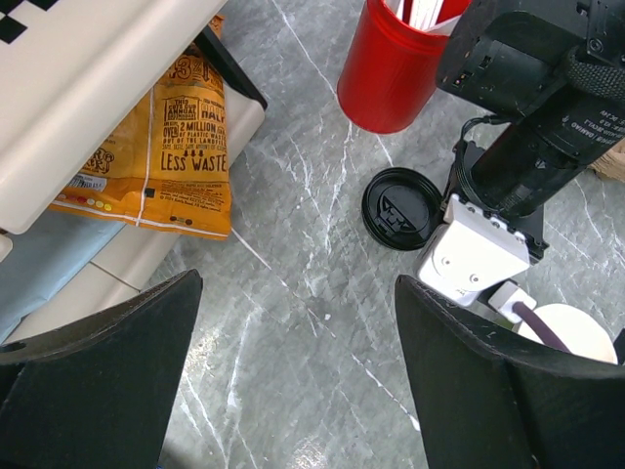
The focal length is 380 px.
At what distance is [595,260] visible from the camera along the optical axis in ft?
1.51

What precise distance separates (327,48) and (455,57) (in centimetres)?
30.3

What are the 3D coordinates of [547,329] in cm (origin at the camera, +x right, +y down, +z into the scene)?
(17.8, 7.0, 28.6)

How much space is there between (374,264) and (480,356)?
34.3 centimetres

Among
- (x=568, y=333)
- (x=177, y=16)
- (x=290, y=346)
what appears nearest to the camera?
(x=177, y=16)

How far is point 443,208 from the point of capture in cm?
28.3

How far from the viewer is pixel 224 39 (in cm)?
46.0

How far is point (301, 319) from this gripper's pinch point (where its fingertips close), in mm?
249

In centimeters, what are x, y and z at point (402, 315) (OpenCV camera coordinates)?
(3.3, 2.8, 13.8)

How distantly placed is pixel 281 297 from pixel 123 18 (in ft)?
0.90

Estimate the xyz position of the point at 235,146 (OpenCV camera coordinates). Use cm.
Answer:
(-8.0, -9.6, 40.4)

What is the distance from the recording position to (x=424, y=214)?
42.1 cm

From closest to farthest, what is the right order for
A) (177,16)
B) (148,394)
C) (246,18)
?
(148,394) → (177,16) → (246,18)

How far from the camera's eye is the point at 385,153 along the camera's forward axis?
454 mm

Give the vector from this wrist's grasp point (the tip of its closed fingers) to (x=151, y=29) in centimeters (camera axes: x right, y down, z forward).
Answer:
(-7.4, -12.1, 4.0)

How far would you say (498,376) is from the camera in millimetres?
68

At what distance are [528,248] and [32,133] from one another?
299 millimetres

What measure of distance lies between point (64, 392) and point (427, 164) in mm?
446

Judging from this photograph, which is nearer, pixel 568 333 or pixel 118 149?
pixel 568 333

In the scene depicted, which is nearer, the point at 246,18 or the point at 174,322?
the point at 174,322

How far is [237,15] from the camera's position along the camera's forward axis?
473 millimetres

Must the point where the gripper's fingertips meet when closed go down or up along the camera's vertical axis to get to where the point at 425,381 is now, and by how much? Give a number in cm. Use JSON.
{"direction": "down", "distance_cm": 2.4}

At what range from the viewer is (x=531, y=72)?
20.4 cm

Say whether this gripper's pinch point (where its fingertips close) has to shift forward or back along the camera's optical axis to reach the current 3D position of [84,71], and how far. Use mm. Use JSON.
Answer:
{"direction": "forward", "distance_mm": 28}

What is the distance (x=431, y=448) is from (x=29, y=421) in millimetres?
95

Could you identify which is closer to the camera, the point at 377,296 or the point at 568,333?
the point at 568,333

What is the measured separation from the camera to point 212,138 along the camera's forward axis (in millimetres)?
364
